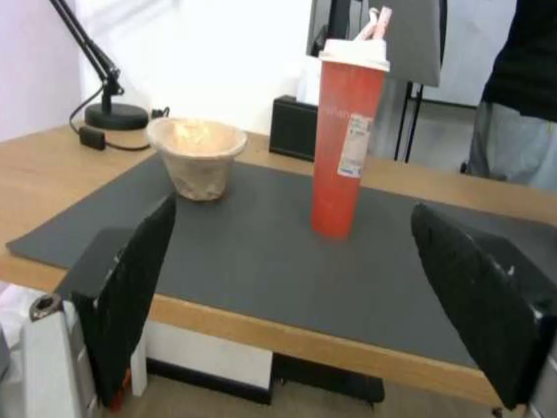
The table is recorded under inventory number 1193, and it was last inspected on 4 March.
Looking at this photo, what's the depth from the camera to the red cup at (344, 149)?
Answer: 40.0 cm
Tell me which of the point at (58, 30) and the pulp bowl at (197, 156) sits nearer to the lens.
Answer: The pulp bowl at (197, 156)
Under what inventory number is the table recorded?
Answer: The table is recorded under inventory number 1193.
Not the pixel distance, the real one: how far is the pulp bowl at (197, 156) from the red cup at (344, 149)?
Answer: 18.5 cm
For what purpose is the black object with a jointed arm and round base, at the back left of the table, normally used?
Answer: Lighting a work area
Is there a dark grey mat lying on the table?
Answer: Yes, there is.
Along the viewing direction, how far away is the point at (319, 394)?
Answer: 131.3 cm
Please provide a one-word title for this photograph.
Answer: Tabletop
